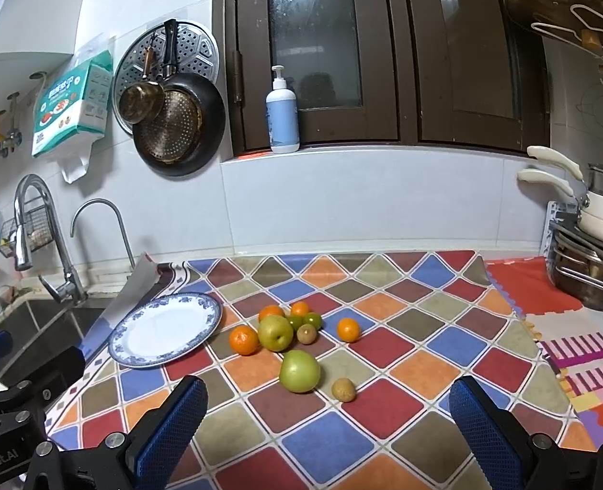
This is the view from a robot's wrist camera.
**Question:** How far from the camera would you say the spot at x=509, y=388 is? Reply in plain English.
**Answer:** The spot at x=509, y=388 appears at a camera distance of 256 mm.

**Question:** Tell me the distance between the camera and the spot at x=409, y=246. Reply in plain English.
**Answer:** From where the picture was taken, the spot at x=409, y=246 is about 588 mm away.

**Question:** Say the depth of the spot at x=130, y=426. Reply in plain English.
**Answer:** The depth of the spot at x=130, y=426 is 265 mm.

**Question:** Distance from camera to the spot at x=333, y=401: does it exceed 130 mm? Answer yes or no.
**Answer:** yes

